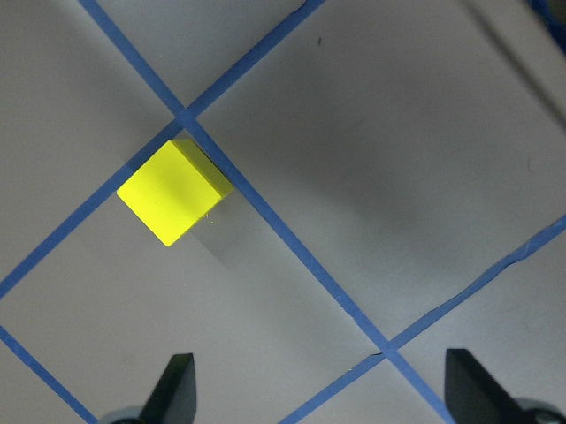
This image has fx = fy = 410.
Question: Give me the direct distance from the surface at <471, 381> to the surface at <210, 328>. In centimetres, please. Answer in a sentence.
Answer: I'd say 24.7 cm.

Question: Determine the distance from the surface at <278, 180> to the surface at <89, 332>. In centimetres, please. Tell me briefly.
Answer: 20.3 cm

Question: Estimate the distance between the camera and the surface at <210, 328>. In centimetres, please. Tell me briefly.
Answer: Around 33.6 cm.

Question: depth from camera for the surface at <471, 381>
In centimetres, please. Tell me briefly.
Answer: 12.3 cm or so.

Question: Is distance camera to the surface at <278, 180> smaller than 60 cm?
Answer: yes

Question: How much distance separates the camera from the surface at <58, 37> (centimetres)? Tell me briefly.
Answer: Estimated at 30.1 cm.

